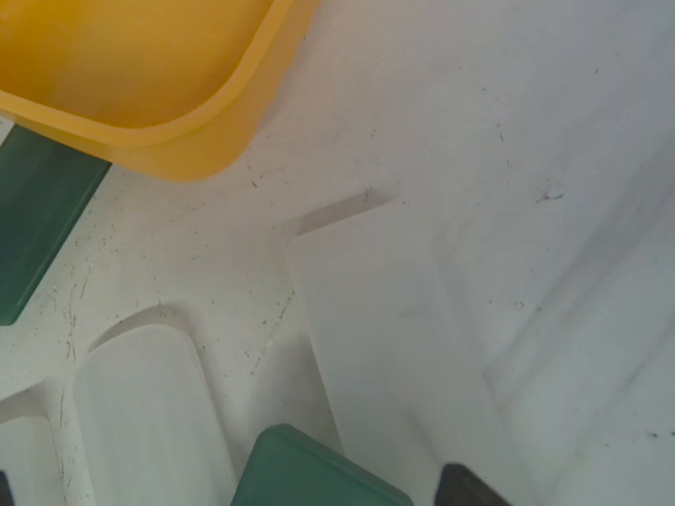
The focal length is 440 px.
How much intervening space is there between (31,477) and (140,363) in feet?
0.28

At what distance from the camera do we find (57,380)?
0.24 m

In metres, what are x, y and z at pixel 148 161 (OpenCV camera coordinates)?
(-0.086, -0.039, 0.186)

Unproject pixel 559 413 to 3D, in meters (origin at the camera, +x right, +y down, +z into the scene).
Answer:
(0.094, 0.067, 0.234)

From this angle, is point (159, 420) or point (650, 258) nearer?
point (159, 420)

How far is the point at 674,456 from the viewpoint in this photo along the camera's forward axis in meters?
0.23

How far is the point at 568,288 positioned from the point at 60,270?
0.949 ft

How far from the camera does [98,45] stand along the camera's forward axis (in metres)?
0.28

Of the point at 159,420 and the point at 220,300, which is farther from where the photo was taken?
the point at 220,300

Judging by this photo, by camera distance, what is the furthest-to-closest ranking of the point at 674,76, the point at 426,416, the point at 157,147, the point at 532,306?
the point at 674,76 → the point at 532,306 → the point at 426,416 → the point at 157,147

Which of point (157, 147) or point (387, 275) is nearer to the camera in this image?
point (157, 147)

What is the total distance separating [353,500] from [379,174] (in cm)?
15.5

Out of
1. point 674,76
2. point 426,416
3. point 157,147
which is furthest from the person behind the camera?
point 674,76

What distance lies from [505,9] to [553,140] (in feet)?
0.26

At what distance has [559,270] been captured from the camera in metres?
0.25

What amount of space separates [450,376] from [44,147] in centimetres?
27.0

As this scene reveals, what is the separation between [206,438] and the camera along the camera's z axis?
224 mm

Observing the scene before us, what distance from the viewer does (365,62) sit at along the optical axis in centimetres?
28.0

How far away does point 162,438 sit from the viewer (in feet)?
0.73

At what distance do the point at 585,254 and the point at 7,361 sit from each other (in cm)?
33.5

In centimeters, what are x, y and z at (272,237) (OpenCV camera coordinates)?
(-4.0, -0.9, 26.0)

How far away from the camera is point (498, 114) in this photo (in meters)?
0.27

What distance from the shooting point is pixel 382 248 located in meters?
0.24
